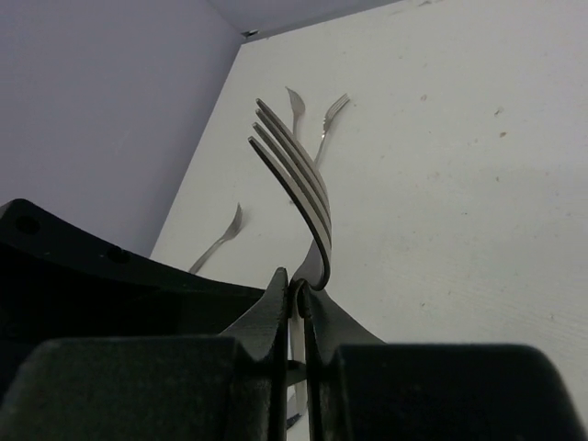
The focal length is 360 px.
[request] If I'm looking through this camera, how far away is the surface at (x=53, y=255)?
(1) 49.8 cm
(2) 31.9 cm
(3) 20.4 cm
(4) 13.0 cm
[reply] 4
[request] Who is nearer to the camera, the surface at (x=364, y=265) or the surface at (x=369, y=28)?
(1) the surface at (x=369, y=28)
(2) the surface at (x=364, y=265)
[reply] 2
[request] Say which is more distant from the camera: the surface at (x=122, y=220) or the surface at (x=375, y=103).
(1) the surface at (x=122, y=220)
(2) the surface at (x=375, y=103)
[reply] 1
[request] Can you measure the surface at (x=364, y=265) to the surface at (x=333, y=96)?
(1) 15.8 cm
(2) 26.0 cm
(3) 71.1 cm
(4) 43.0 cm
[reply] 2
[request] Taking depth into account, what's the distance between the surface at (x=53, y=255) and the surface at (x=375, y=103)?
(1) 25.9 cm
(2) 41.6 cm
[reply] 2
